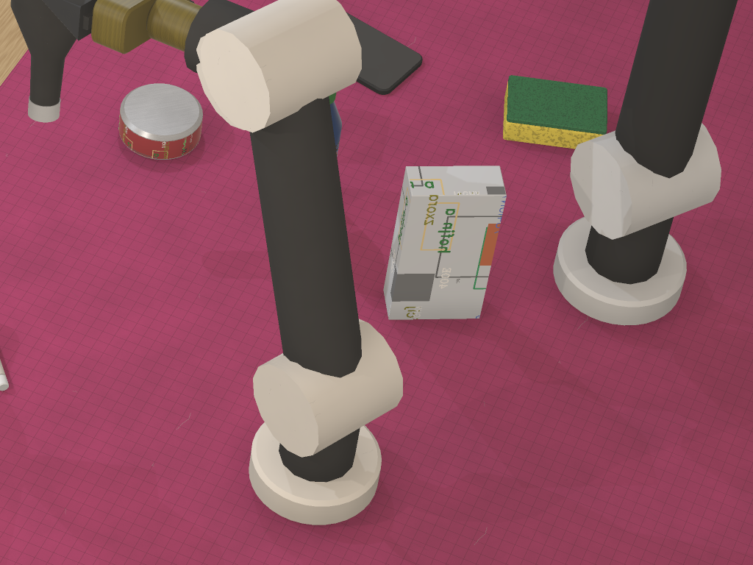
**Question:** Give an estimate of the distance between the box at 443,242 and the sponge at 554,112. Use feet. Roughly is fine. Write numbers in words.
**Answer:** One foot.

